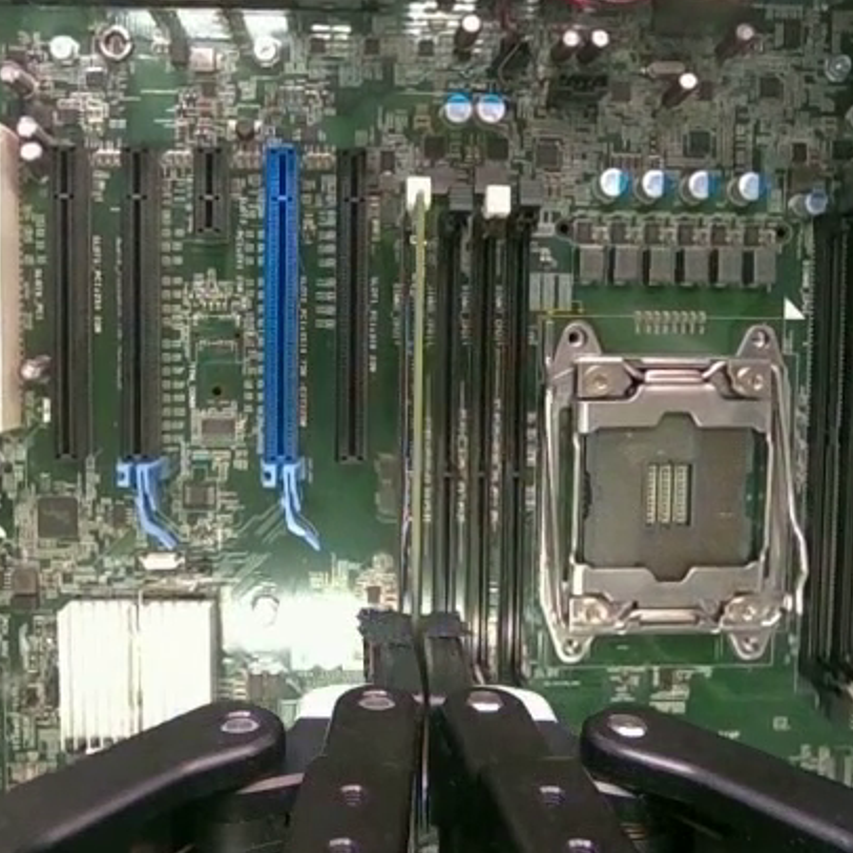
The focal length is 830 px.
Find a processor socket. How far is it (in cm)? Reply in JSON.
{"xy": [671, 532], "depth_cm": 25.2}
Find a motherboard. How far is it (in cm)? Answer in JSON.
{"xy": [461, 307], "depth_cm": 24.8}
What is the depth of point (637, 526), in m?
0.25
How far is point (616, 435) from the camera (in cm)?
24.9
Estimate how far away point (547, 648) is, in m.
0.26
